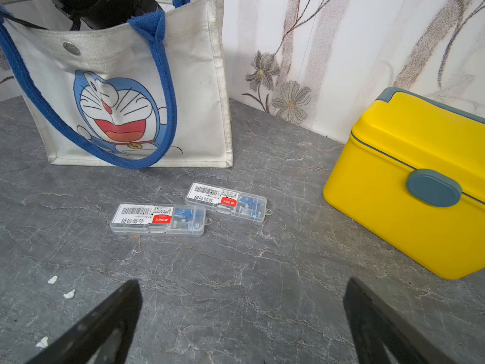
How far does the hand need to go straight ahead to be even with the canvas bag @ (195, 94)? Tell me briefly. Approximately 24.4 cm.
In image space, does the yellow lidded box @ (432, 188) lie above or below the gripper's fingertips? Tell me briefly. In the image, the yellow lidded box @ (432, 188) is above the gripper's fingertips.
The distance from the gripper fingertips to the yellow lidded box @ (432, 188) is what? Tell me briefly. Close to 25.0 cm.
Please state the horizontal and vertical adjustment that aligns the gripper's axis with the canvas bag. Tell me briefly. I'd say 6.4 cm to the left and 5.6 cm up.
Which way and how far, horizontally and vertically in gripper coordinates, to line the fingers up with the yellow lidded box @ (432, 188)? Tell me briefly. It's 20.9 cm to the right and 2.3 cm down.
